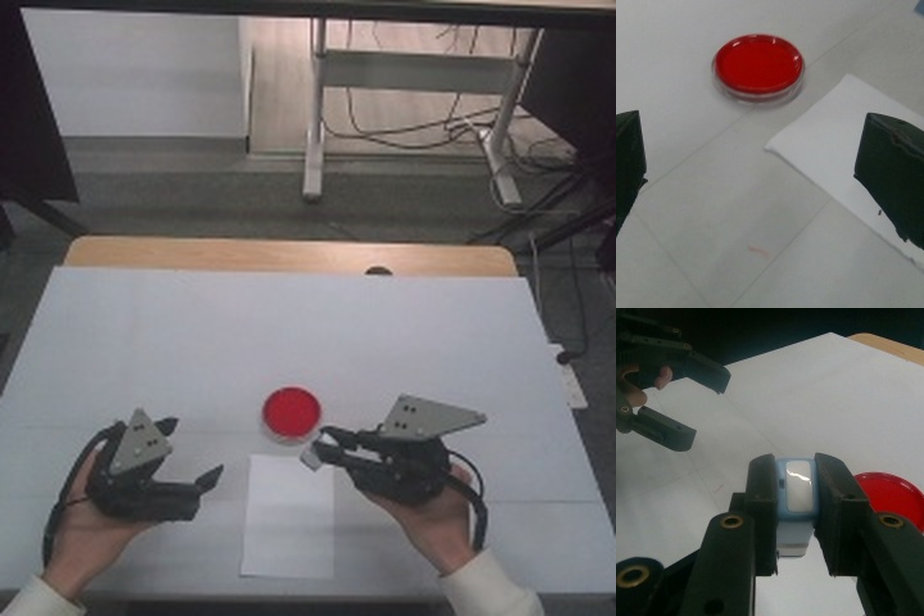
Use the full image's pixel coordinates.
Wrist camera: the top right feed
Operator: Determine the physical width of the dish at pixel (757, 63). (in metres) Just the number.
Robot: 0.08
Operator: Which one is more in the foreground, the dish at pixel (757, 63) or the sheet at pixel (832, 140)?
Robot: sheet
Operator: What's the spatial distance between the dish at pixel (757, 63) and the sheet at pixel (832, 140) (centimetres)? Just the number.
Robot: 9
